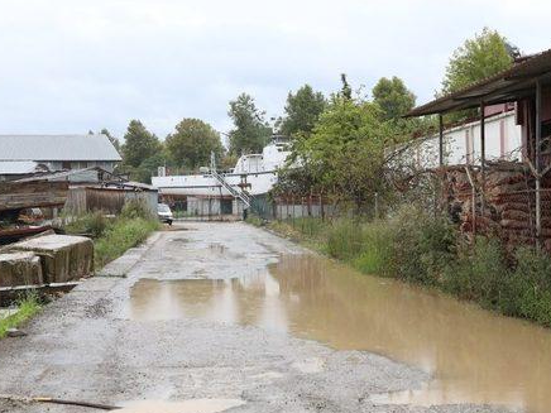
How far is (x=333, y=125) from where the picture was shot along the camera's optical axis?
97.2 feet

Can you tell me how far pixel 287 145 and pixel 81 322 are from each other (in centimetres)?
3375

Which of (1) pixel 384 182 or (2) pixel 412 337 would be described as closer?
(2) pixel 412 337

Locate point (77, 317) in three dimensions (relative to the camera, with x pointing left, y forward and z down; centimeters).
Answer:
(283, 1055, 159)

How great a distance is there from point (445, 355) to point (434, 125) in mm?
20767

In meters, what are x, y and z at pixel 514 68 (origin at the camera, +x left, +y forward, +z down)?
(-3.86, 11.86, -2.22)

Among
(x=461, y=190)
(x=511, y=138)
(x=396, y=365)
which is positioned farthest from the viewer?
(x=511, y=138)

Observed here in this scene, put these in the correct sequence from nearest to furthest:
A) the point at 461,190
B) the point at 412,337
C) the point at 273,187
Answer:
the point at 412,337 < the point at 461,190 < the point at 273,187

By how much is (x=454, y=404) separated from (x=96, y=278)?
1098 centimetres

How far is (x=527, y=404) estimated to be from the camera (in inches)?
232

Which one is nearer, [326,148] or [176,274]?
[176,274]

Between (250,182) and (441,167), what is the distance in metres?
51.6

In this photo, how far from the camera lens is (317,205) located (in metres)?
35.2

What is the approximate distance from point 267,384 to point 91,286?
27.4 feet

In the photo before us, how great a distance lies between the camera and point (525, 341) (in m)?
8.47

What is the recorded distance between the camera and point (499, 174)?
12087 mm

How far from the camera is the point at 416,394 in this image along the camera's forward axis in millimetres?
6212

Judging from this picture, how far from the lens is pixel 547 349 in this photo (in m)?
8.02

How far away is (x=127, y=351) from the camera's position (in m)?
8.18

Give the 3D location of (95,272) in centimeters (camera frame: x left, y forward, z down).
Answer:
(409, 1678, 150)

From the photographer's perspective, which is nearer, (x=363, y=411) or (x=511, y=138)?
(x=363, y=411)

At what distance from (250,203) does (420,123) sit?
75.5 ft

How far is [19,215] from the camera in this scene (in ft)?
80.4
